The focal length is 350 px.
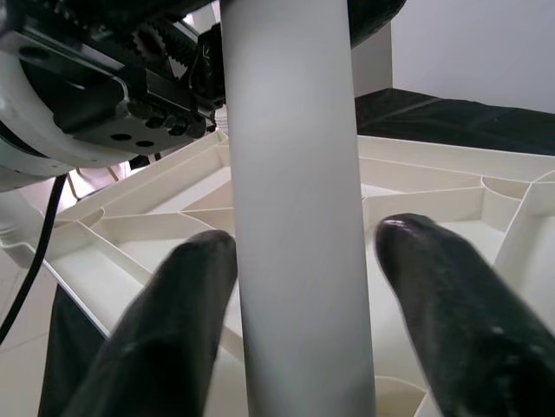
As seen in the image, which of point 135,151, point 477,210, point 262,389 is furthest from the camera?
point 477,210

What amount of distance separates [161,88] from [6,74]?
0.153 feet

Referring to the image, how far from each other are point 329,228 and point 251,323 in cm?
2.9

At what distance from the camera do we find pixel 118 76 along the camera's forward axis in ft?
0.311

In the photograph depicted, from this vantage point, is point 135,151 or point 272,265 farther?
point 135,151

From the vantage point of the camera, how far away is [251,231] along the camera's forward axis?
0.277 feet

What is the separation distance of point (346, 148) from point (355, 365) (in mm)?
49

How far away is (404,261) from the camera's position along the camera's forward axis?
0.083 metres

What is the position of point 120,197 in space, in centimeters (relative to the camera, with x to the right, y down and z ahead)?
(-18.1, -0.8, 40.2)

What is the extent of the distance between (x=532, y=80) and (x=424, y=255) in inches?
20.21

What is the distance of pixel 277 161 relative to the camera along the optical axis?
3.21 inches

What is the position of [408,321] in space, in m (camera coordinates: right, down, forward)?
(0.030, 0.027, 0.082)

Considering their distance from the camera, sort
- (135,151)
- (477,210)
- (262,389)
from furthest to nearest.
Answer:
(477,210), (135,151), (262,389)

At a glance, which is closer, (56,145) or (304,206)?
(304,206)

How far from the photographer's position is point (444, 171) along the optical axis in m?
0.307

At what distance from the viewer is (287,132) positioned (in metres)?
0.081

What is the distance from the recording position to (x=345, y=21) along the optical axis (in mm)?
87

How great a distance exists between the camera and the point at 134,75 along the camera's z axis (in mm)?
97

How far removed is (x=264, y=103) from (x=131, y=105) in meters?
0.039

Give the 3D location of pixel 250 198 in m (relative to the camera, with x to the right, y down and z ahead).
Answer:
(-0.007, -0.001, 0.085)

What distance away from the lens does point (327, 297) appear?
0.077 meters

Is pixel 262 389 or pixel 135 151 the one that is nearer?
pixel 262 389

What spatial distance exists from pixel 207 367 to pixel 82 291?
0.263 m
